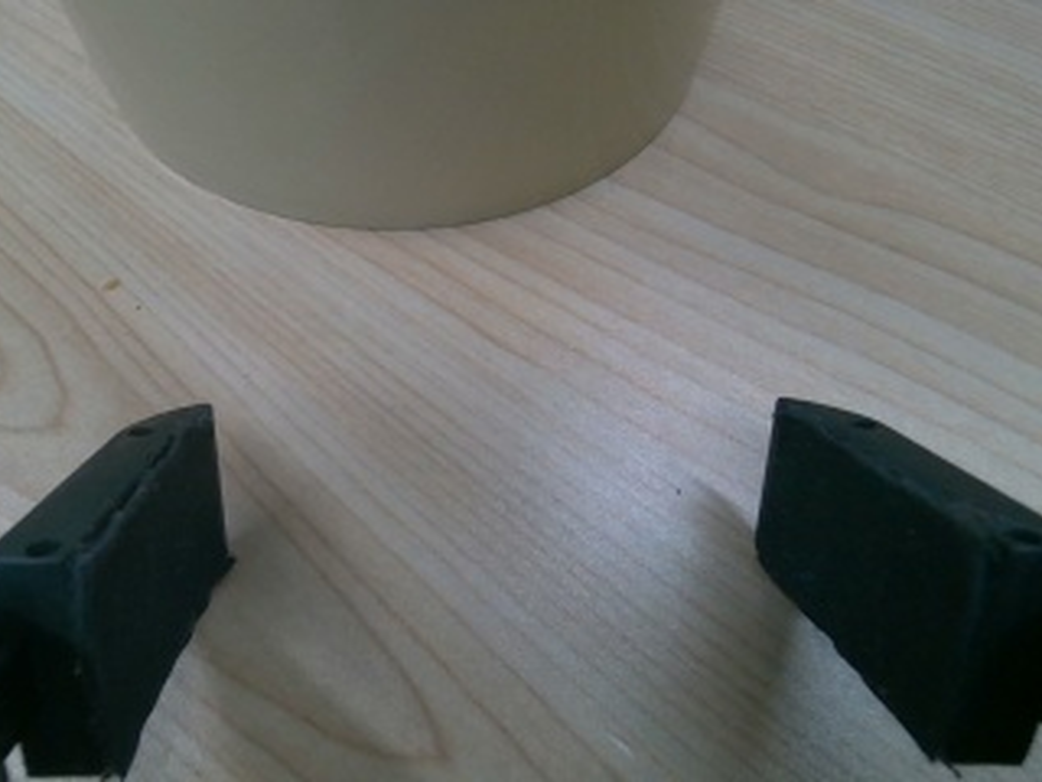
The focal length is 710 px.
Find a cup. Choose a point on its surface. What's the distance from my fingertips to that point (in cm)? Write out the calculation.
Where the fingertips would meet: pixel (487, 432), depth ≈ 11.2 cm
Cup: pixel (353, 112), depth ≈ 11.0 cm
Ahead = object depth - fingertip depth = 11.0 - 11.2 = -0.2 cm
Right of the fingertips ≈ -2.1 cm
Down from the fingertips ≈ -5.0 cm
Distance = sqrt(ahead^2 + right^2 + down^2) = sqrt((-0.2)^2 + (-2.1)^2 + (-5.0)^2) = 5.4 cm
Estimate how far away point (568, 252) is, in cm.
12.8
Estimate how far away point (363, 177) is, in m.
0.121
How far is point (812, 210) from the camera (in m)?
0.133
